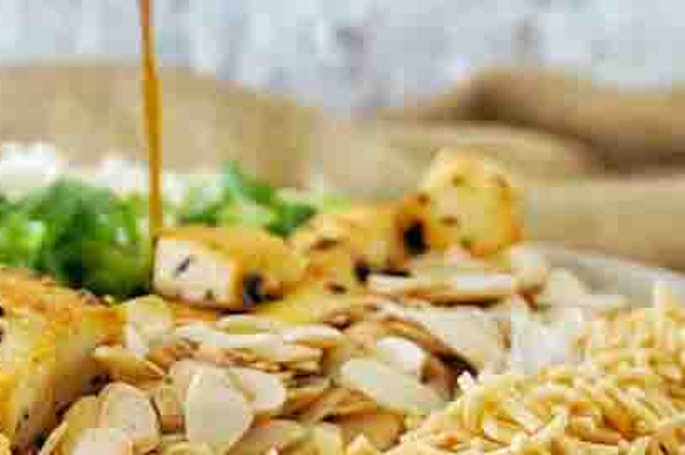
The longest visible dimension of the sliced almond at pixel [459, 332] is 22 mm.
The pile of sliced almonds at pixel [288, 398] and the sliced almond at pixel [459, 332] sit about 49 mm from each other.
